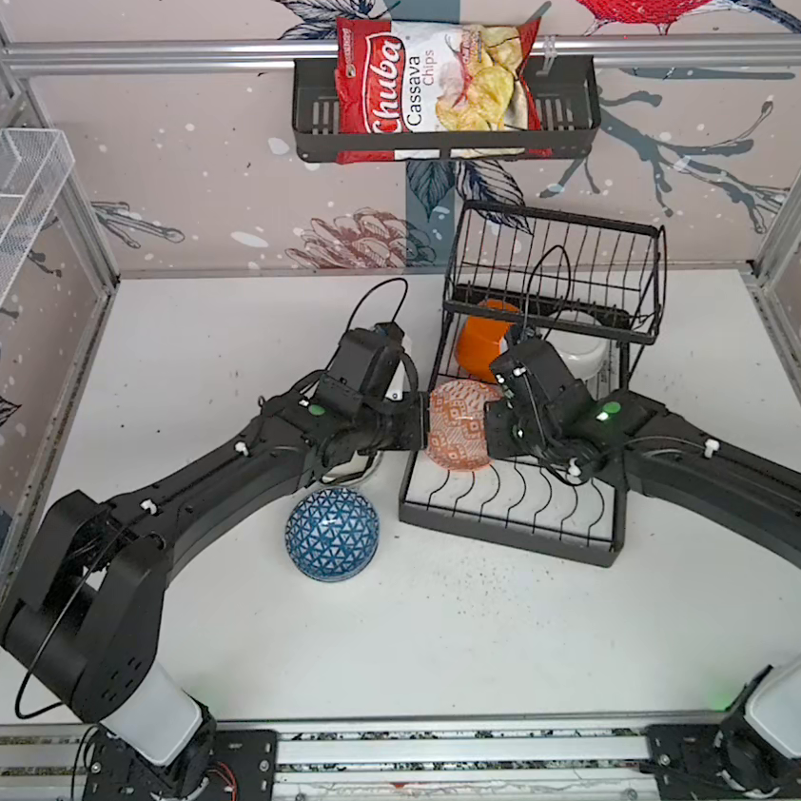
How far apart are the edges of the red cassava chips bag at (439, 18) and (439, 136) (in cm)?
14.2
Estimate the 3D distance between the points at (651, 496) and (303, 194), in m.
0.771
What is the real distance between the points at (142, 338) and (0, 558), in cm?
38.5
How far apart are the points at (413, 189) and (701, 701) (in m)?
0.826
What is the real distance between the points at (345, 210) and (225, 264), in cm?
25.2
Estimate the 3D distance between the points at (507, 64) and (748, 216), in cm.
59.4
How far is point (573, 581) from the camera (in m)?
0.885
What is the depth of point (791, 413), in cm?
105.8
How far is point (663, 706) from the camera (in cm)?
80.0
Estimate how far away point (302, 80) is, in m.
0.937
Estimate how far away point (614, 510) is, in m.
0.915
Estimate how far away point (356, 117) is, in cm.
89.9
